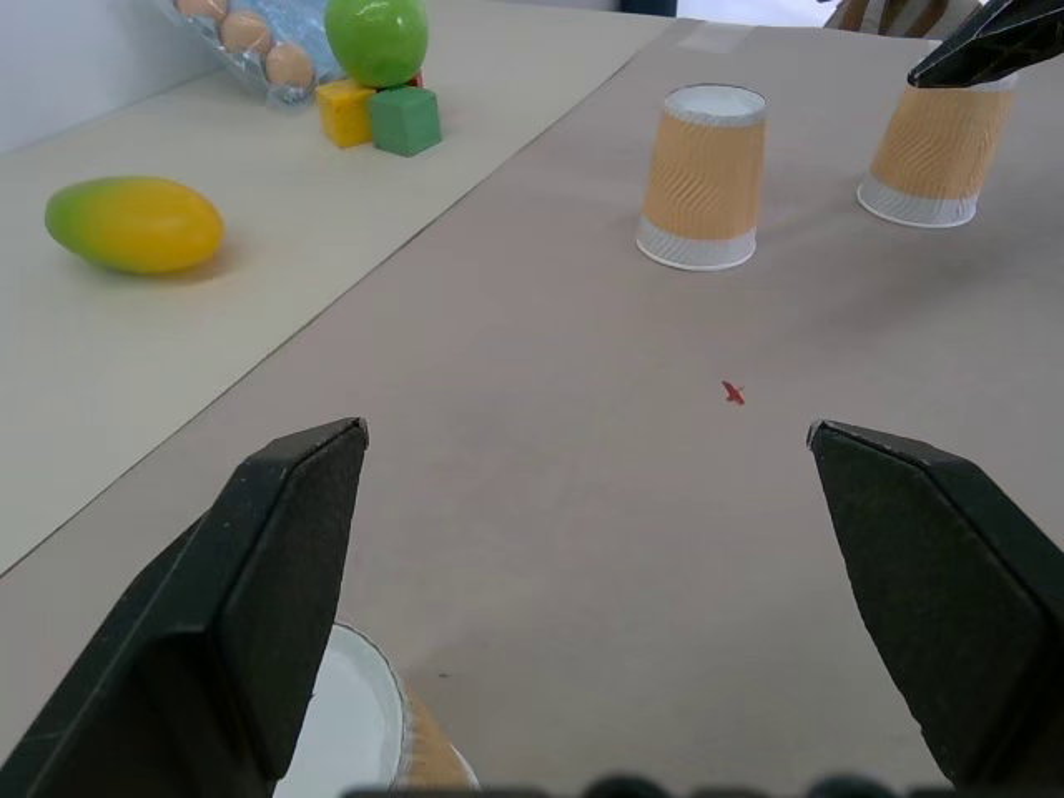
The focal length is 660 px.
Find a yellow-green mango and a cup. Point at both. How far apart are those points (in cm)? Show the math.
Yellow-green mango: at (142, 225), depth: about 36.1 cm
Cup: at (704, 192), depth: about 35.0 cm
Offset in the image plane: about 30.8 cm
Depth offset = 36.1 - 35.0 = 1.1 cm
Straight-line distance = sqrt(offset in the image plane^2 + depth offset^2) = sqrt(30.8^2 + 1.1^2) = 30.8 cm
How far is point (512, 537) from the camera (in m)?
0.247
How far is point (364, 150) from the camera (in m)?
0.516
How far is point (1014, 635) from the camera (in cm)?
6.0
